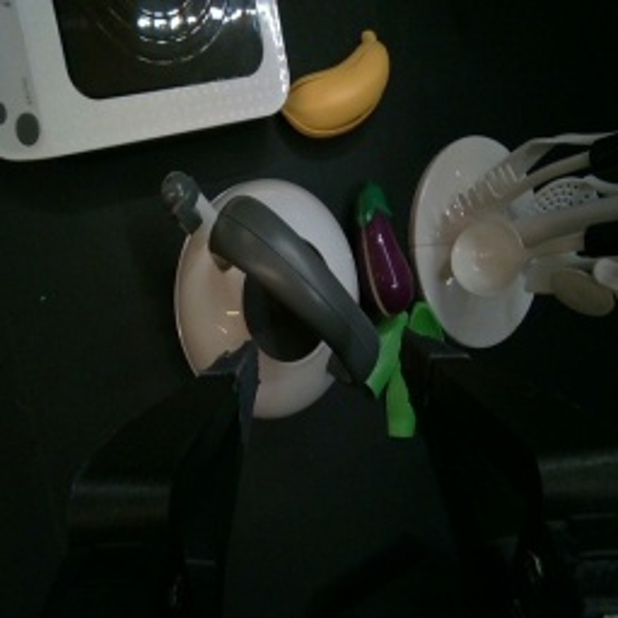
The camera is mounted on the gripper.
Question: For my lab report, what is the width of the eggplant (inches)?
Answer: 1.2 in.

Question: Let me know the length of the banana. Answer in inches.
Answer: 3.5 in.

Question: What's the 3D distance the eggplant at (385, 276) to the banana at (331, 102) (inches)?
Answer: 4.3 in.

